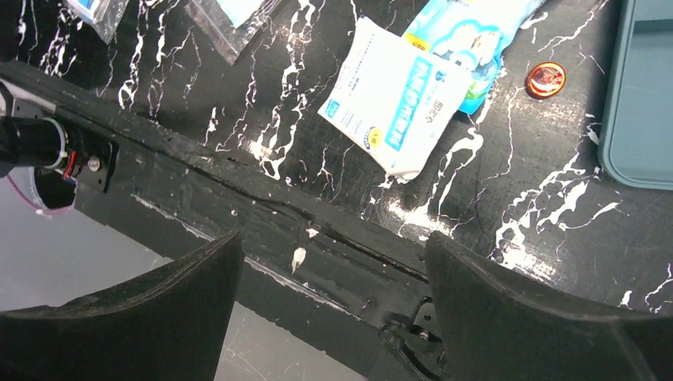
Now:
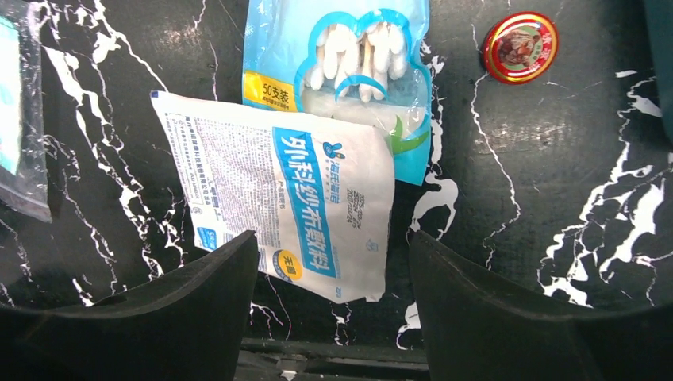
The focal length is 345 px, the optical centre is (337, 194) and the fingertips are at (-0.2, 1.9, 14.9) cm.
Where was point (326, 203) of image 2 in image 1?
[419, 105]
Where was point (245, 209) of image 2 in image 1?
[369, 96]
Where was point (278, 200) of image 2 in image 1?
[393, 96]
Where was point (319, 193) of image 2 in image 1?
[419, 98]
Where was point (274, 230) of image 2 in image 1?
[379, 114]
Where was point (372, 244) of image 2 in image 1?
[432, 134]
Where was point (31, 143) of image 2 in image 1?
[255, 17]
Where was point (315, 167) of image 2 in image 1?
[425, 83]
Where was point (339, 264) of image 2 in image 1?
[405, 143]
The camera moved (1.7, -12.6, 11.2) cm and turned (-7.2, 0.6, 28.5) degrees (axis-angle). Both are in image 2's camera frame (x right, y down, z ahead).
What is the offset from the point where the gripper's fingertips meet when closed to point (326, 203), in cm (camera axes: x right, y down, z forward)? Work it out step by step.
In image 1: (419, 105)
Lens distortion: small
Without the rotation = (419, 105) rotated by (7.2, -0.6, -28.5) degrees = (354, 29)
Disparity in y = 29 − 203 = -174 px
Pixels from centre = 29 − 194 = -165 px
Depth = (focal length × move down − pixels from centre × move ahead) ÷ disparity = (345 × (-12.6) − (-165) × 11.2) ÷ (-174) = (-4347 − (-1848)) ÷ (-174) = -2499 ÷ (-174) = 14.4 cm
Right of the camera = (x − centre x) × depth ÷ focal length = (326 − 337) × 14.4 ÷ 345 = -0.5 cm
Down from the camera = (y − centre y) × depth ÷ focal length = (203 − 194) × 14.4 ÷ 345 = 0.4 cm
From the fingertips = (right, down, depth) − fingertips = (-0.5, 0.4, 14.4) − (-0.2, 1.9, 14.9) = (-0.3, -1.5, -0.5) cm
Is that point where the fingertips would close? maybe
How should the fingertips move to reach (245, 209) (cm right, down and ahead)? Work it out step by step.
In image 1: (369, 96)
Lens distortion: small
Without the rotation = (369, 96) rotated by (7.2, -0.6, -28.5) degrees = (303, 46)
Disparity in y = 46 − 209 = -163 px
Pixels from centre = 46 − 194 = -148 px
Depth = (focal length × move down − pixels from centre × move ahead) ÷ disparity = (345 × (-12.6) − (-148) × 11.2) ÷ (-163) = (-4347 − (-1657.6)) ÷ (-163) = -2689.4 ÷ (-163) = 16.5 cm
Right of the camera = (x − centre x) × depth ÷ focal length = (245 − 337) × 16.5 ÷ 345 = -4.4 cm
Down from the camera = (y − centre y) × depth ÷ focal length = (209 − 194) × 16.5 ÷ 345 = 0.7 cm
From the fingertips = (right, down, depth) − fingertips = (-4.4, 0.7, 16.5) − (-0.2, 1.9, 14.9) = (-4.2, -1.2, 1.6) cm
Is that point where the fingertips would close? no
